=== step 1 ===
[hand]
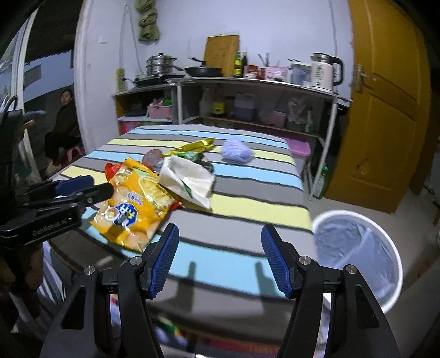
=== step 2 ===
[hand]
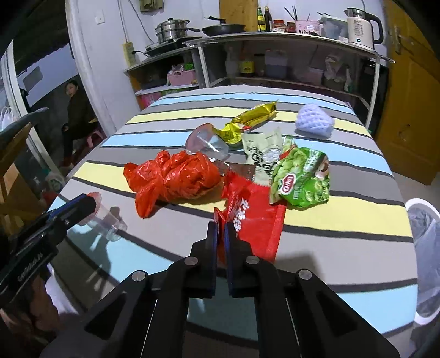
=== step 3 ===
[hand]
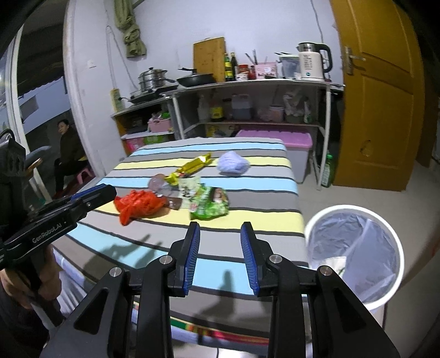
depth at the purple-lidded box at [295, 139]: 1028 mm
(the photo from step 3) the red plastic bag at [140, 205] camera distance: 286 mm
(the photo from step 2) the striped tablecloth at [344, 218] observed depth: 132 mm
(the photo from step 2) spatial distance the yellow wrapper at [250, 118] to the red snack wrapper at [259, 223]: 174 mm
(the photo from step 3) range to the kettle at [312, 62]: 623 mm
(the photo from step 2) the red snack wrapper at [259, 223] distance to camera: 145 mm
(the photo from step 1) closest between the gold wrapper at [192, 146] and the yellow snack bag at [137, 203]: the yellow snack bag
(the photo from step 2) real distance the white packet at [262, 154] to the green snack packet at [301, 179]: 73 mm
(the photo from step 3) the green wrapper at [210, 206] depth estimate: 289 mm
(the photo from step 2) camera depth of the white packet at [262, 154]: 201 mm
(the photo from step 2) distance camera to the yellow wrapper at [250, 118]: 250 mm
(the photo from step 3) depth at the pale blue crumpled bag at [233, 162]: 364 mm
